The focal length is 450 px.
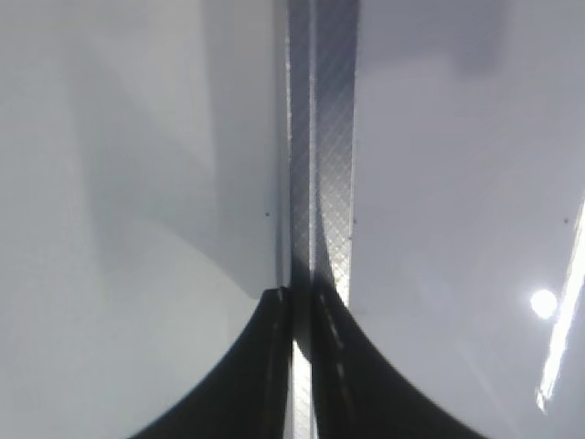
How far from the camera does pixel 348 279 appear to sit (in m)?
0.114

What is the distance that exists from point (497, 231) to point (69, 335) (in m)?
0.111

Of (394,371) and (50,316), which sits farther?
(50,316)

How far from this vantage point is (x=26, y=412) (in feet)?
0.389

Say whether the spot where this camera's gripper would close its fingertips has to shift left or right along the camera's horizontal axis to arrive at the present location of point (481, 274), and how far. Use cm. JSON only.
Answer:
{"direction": "right", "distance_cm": 4.7}

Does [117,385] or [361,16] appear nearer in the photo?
[361,16]

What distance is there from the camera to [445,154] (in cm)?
10.5

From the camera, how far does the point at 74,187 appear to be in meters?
0.099

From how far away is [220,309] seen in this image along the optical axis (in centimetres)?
11.6

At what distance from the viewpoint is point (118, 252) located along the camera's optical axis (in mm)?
107

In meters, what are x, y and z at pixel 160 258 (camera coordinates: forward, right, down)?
(0.109, -0.032, 0.013)

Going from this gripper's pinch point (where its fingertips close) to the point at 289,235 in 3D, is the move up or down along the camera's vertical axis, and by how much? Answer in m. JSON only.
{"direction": "up", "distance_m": 0.028}

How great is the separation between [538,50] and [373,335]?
8.0cm

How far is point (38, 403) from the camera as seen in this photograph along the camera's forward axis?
119 millimetres

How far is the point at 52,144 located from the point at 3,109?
1.1cm

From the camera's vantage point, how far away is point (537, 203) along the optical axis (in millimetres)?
113

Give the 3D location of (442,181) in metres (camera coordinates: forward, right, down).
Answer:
(0.108, 0.036, -0.006)

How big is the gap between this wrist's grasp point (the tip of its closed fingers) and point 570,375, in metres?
0.086

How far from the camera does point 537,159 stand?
0.108 metres

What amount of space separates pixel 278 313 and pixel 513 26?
7.9 centimetres

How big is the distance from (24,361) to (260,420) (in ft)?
0.261

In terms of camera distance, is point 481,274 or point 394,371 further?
point 481,274

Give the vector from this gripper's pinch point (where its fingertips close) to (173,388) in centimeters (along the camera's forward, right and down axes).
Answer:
(0.6, -3.6, 1.6)

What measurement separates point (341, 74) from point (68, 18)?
2.13 inches

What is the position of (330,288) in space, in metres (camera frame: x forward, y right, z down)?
(0.114, 0.010, 0.021)
